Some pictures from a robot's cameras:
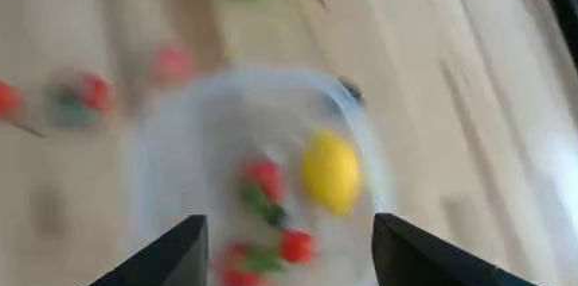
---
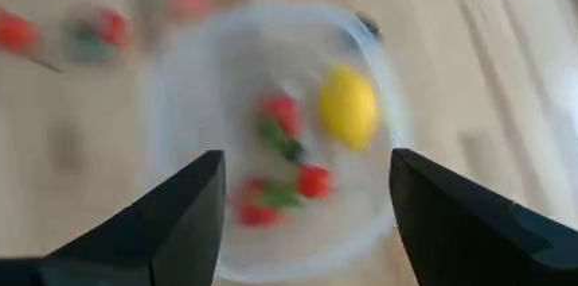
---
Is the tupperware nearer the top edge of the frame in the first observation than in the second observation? no
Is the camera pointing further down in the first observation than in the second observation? no
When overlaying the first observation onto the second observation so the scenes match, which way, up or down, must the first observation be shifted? up
